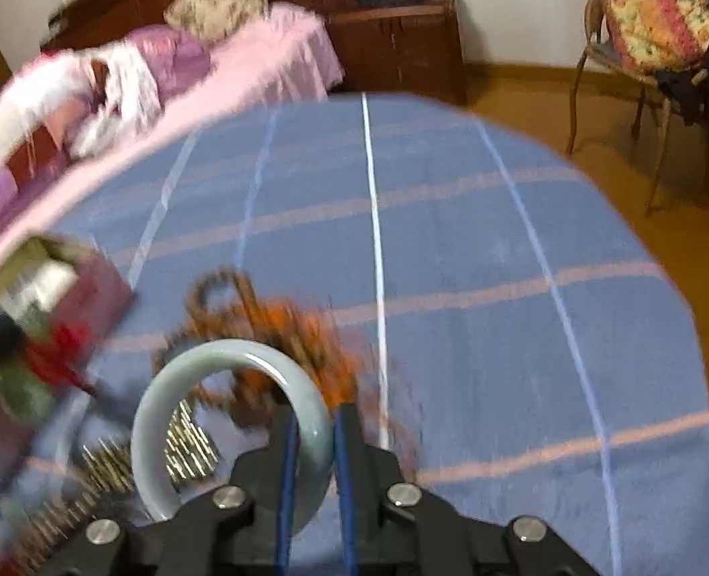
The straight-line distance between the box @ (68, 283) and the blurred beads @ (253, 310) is 12.2 cm.
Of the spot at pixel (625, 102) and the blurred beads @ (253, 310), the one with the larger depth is the spot at pixel (625, 102).
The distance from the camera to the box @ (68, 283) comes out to 20.8 cm.
